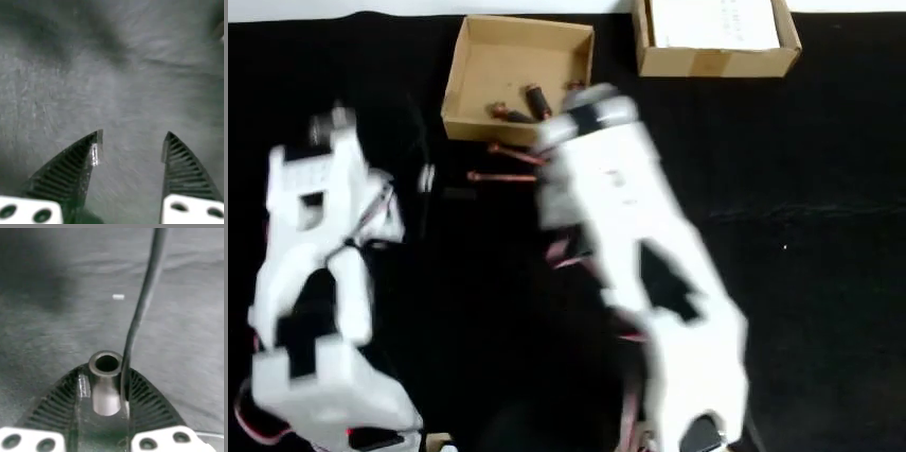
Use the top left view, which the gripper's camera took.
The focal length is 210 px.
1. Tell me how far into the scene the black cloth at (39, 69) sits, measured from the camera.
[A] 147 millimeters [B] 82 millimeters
A
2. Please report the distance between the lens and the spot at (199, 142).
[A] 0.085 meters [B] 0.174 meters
B
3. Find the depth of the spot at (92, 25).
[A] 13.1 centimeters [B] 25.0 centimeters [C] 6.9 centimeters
A
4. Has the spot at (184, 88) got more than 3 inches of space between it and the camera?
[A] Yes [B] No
A
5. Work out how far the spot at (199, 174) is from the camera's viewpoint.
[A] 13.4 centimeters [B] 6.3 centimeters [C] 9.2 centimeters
C
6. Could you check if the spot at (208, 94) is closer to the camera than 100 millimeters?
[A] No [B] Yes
A
